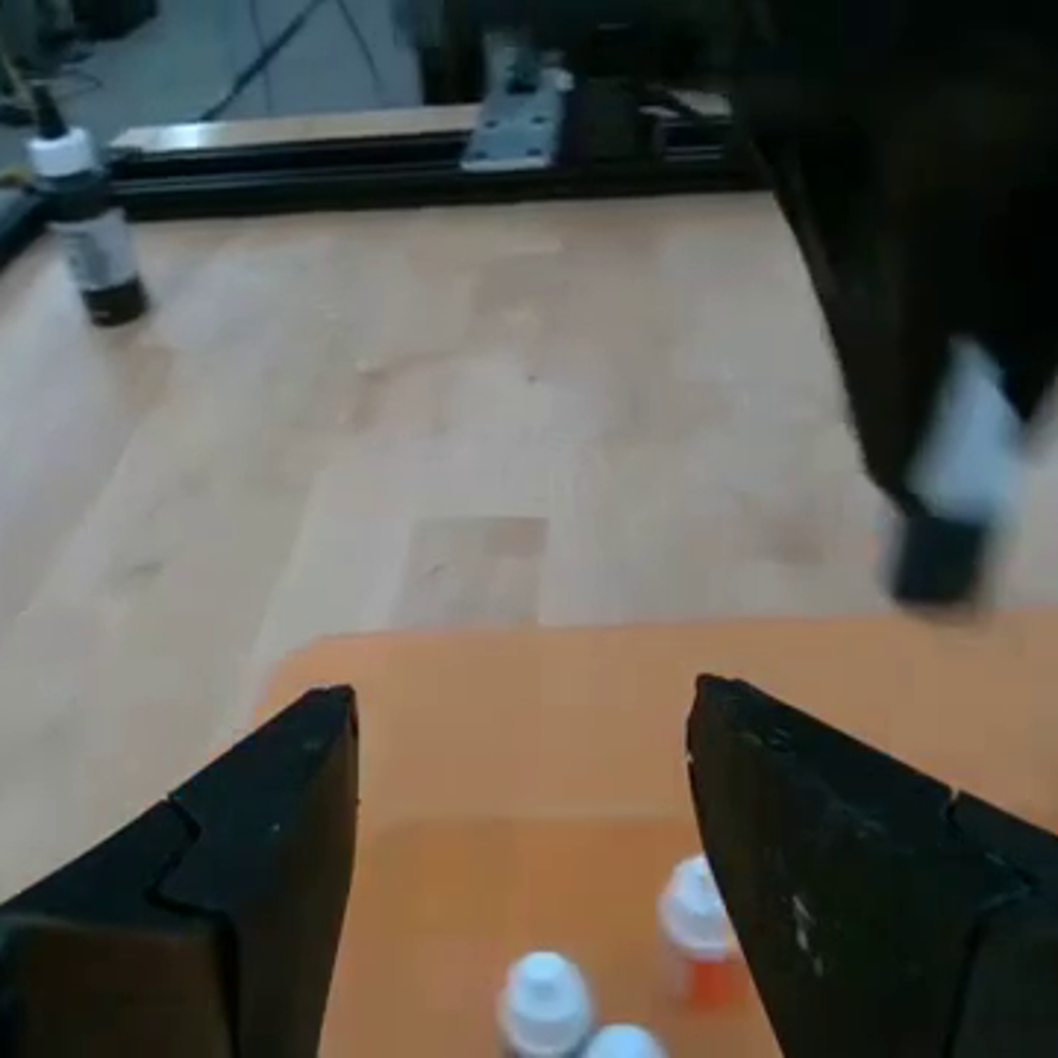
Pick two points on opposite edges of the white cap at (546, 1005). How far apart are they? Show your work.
Actual size ~ 1.7 cm
Opposite edges: (501, 1005), (589, 1005)
Size in pixels = 589 - 501 = 88 px
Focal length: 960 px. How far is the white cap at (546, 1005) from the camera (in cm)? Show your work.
Depth = focal length * actual size / size in pixels = 960 * 1.7 / 88 = 18.5 cm
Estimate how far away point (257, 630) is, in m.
0.33
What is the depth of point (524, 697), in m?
0.29
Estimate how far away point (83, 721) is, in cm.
30.6
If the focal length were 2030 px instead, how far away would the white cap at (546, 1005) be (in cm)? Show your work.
Depth = focal length * actual size / size in pixels = 2030 * 1.7 / 88 = 39.2 cm
